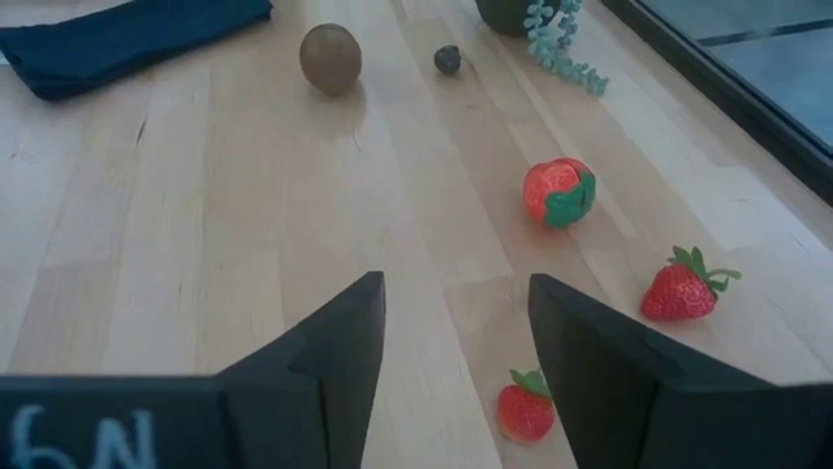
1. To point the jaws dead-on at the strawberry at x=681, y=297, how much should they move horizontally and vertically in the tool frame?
right 13.2 cm, then down 5.5 cm
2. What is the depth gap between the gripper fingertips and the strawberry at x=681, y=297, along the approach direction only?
10.5 cm
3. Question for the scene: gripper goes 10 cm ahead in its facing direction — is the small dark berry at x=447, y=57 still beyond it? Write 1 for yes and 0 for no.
1
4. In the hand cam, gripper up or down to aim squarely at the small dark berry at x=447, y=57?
up
